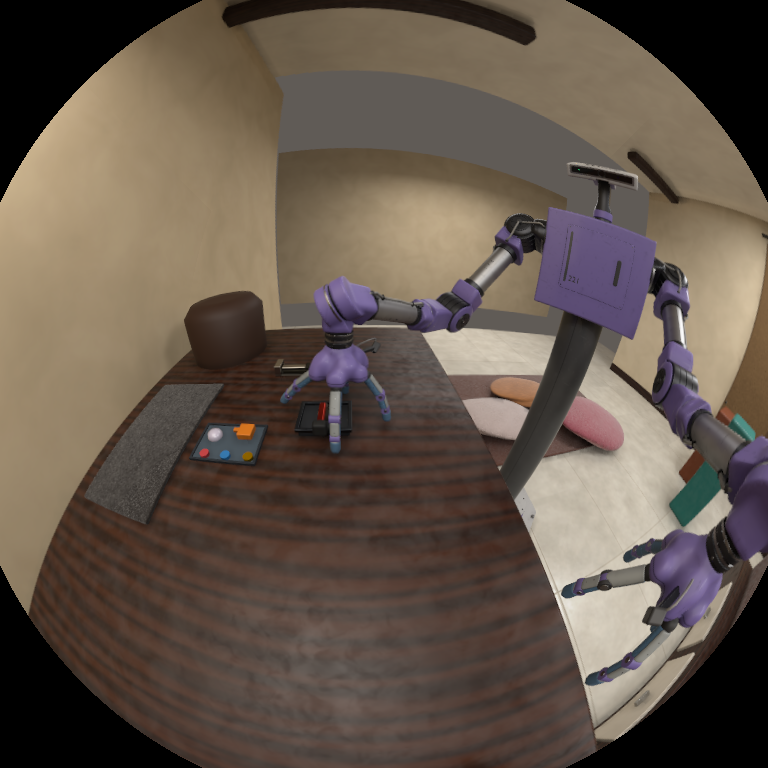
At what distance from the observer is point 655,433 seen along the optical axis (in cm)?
168.9

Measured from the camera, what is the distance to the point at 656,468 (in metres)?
1.295

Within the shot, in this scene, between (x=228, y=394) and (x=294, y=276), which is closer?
(x=228, y=394)

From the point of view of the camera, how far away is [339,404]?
1.620ft

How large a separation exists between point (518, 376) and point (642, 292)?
2235 mm

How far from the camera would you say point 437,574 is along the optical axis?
0.312 m

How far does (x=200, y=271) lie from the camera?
3.305 ft

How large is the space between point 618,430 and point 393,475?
235.1 centimetres

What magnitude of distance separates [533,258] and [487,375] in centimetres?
392.2

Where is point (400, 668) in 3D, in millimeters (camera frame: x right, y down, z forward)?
(22, 371, 183)

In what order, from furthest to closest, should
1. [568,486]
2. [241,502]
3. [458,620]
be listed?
1. [568,486]
2. [241,502]
3. [458,620]

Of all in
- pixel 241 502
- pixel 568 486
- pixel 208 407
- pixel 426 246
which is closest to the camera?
pixel 241 502

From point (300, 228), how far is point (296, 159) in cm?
137.6

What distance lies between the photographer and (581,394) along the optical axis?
226.3 cm

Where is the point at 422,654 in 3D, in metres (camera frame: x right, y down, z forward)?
(0.051, 0.361, 0.201)

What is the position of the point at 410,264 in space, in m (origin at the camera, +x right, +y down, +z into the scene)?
(0.494, -2.229, 4.408)

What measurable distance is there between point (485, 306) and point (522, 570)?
5.425m

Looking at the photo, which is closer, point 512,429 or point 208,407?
point 208,407

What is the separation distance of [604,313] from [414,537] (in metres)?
0.747

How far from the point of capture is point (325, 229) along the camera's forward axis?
153.38 inches

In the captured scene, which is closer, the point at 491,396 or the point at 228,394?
the point at 228,394

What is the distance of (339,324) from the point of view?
1.515 feet

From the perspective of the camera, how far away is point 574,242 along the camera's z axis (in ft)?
1.636
